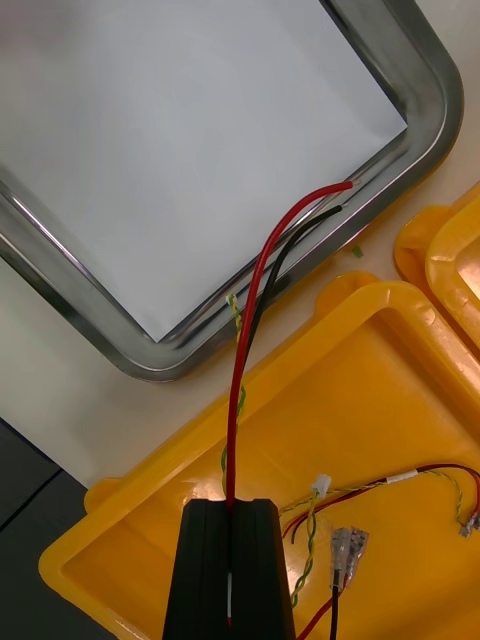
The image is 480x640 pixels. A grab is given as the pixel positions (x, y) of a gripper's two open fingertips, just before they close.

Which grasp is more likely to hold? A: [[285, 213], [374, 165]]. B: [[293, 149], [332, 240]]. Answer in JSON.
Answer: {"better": "B", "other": "finger_hits_object"}

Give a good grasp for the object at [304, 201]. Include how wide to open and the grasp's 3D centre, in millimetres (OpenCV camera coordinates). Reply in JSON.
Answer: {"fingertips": [[292, 173], [323, 224]], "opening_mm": 31, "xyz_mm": [40, -62, 203]}

